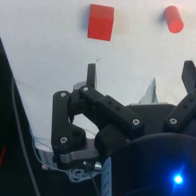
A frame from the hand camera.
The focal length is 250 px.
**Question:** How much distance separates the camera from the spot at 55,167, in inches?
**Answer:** 39.6 in or so.

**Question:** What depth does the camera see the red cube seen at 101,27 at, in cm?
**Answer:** It's 50.0 cm away.

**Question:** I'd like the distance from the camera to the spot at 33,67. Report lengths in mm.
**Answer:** It's roughly 655 mm from the lens.

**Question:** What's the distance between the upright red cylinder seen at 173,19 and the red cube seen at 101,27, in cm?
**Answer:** About 14.1 cm apart.

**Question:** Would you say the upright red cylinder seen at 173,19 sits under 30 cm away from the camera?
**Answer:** No.

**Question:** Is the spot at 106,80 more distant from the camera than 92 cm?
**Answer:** No.

